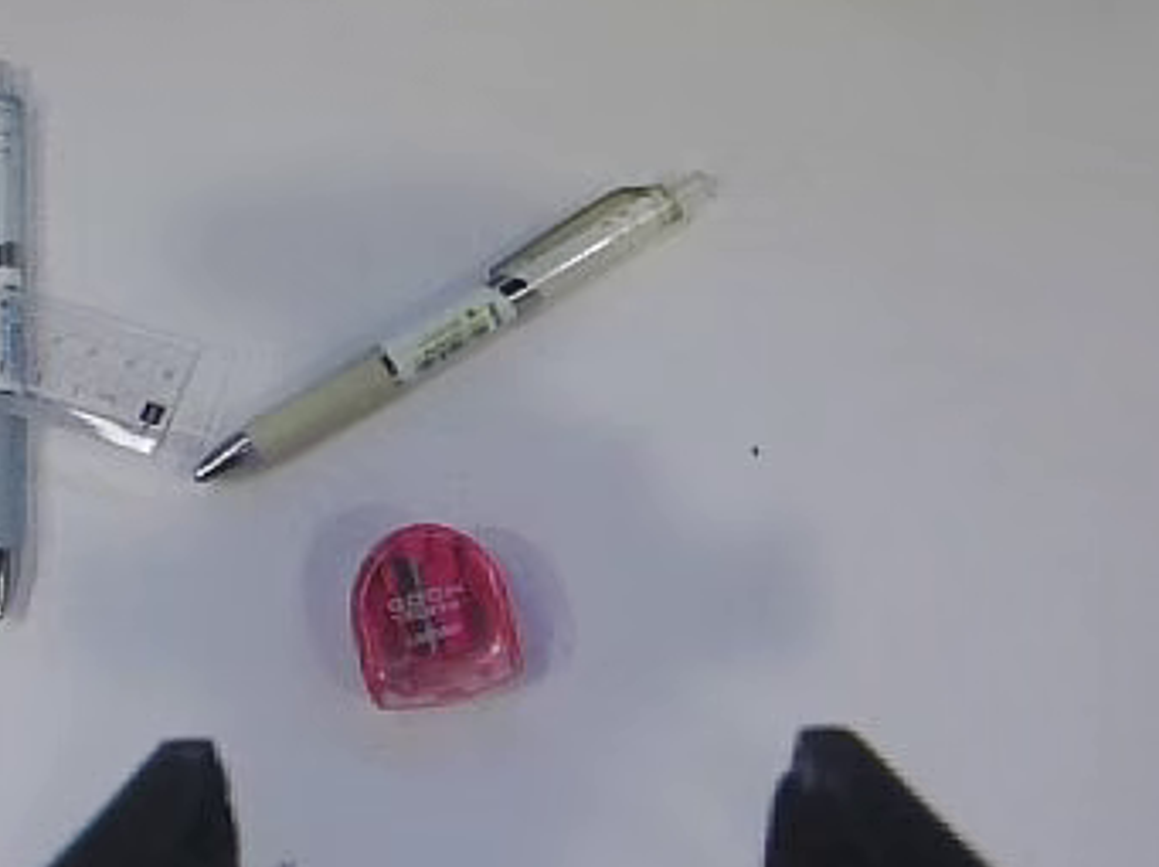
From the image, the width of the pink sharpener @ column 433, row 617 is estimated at 3.9 centimetres.
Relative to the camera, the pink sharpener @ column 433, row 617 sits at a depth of 37.8 centimetres.
